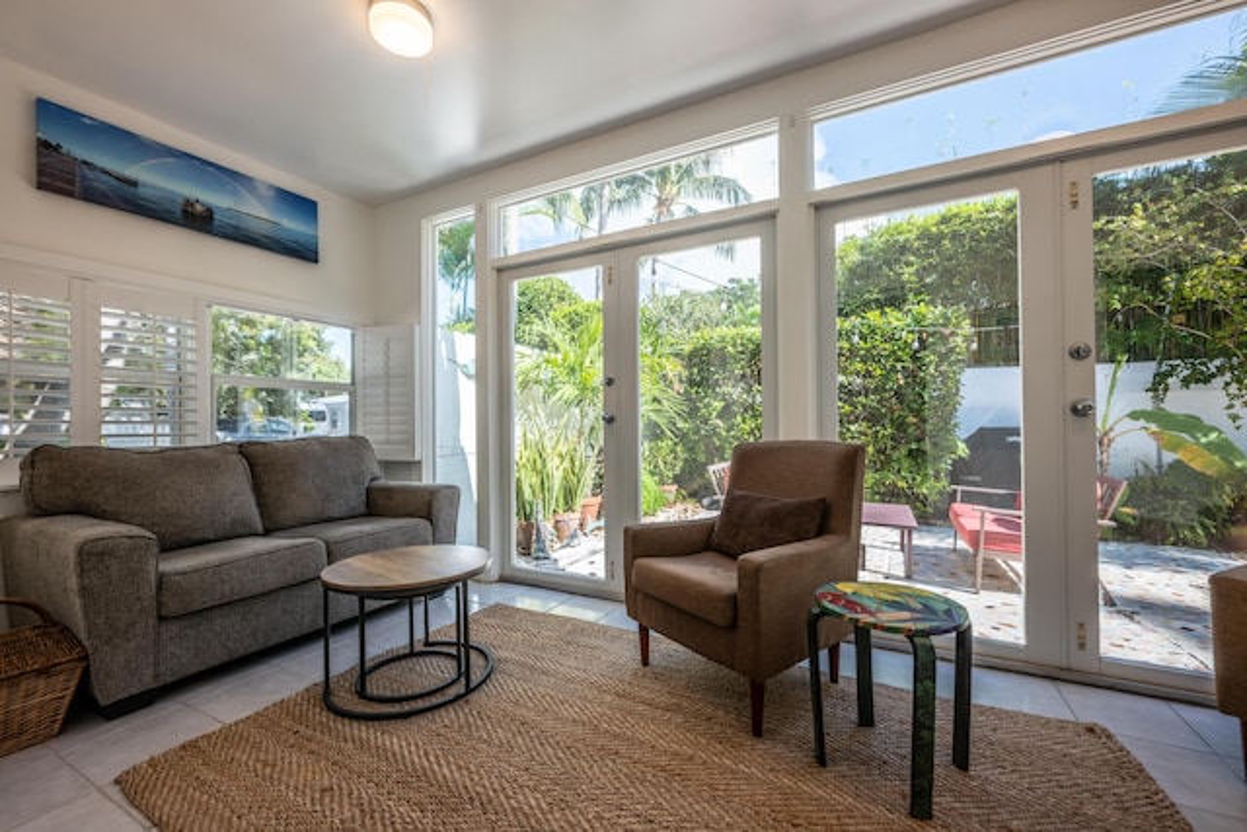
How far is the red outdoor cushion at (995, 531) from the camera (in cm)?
220.3
